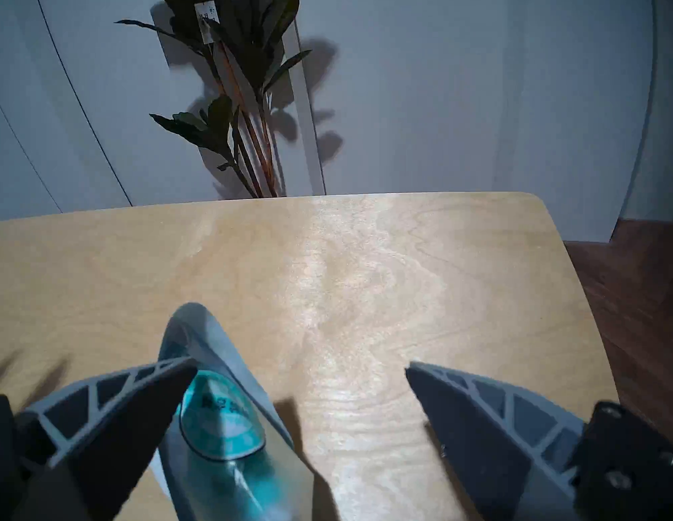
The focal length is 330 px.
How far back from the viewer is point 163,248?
333 millimetres

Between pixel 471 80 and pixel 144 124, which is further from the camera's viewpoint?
pixel 144 124

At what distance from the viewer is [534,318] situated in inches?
8.20

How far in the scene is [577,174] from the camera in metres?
1.193

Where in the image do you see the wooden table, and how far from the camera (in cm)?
(384,275), 25.6 cm

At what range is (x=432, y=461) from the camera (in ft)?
0.499

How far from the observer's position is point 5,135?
55.08 inches

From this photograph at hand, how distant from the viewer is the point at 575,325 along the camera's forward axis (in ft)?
0.651

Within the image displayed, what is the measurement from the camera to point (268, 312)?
0.796 ft

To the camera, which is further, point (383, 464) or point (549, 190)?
point (549, 190)

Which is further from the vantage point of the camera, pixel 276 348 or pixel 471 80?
pixel 471 80

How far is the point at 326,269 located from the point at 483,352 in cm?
13.1

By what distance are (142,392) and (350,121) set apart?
149.8 centimetres

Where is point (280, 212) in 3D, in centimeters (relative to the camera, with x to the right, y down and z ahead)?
(-5.9, -5.3, 35.1)

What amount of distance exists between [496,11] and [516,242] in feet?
4.112

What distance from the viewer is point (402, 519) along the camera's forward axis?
5.25 inches

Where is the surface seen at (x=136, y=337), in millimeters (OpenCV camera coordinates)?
(-159, 62, 238)

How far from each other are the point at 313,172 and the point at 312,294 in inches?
51.14
